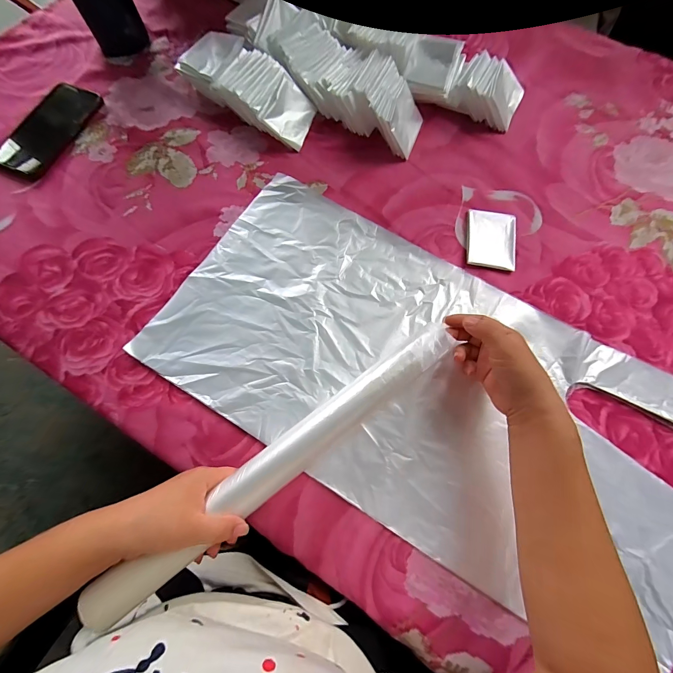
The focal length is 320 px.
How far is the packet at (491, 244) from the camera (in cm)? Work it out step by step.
Edges: (490, 212), (491, 268)
Real size ~ 7.5 cm
Size in pixels = sqrt((491 - 490)**2 + (268 - 212)**2) = 56 px
Distance from the camera = focal length * real size / size in pixels = 320 * 7.5 / 56 = 42.9 cm
